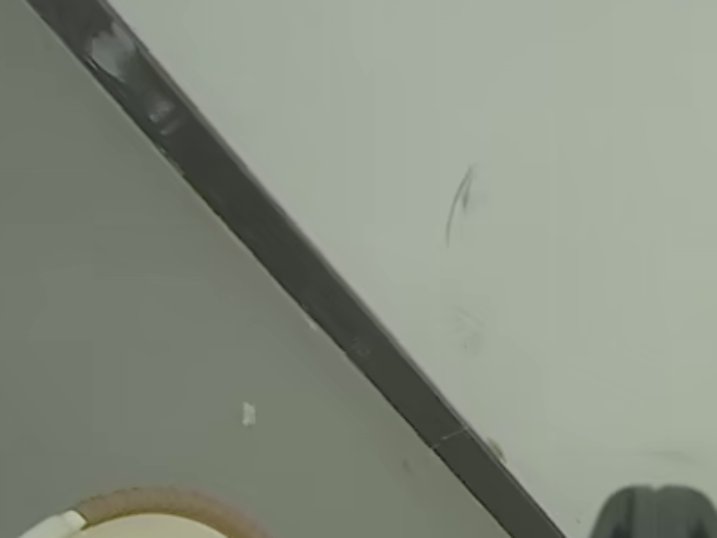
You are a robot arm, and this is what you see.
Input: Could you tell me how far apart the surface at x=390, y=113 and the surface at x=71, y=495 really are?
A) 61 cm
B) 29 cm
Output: B)
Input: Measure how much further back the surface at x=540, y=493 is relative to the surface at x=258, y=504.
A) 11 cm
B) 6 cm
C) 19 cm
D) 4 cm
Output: A)
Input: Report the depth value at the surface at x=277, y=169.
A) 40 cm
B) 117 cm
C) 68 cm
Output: C)
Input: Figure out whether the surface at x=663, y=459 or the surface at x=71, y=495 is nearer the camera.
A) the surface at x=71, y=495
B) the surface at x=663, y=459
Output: A)
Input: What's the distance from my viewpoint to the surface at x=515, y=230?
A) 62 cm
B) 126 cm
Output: A)
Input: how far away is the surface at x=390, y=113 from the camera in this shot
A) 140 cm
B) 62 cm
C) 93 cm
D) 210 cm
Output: B)
